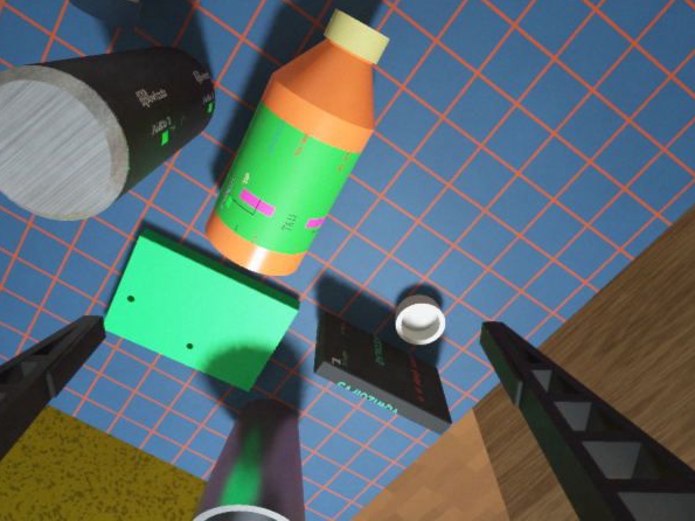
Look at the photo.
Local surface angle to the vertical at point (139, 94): 0°
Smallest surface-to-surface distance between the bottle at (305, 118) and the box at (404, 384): 5 centimeters
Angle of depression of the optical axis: 63°
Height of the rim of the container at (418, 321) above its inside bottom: 1 centimeter
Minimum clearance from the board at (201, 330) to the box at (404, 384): 2 centimeters
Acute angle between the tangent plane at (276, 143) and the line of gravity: 64°
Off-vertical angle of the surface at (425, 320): 89°
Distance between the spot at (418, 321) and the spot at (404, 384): 5 centimeters
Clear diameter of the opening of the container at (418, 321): 3 centimeters
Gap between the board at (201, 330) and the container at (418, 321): 7 centimeters
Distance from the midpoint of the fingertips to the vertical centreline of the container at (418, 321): 14 centimeters
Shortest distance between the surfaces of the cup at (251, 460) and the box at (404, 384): 7 centimeters
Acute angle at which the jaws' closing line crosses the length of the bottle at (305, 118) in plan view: 63°
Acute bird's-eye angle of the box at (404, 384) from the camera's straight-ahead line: 57°
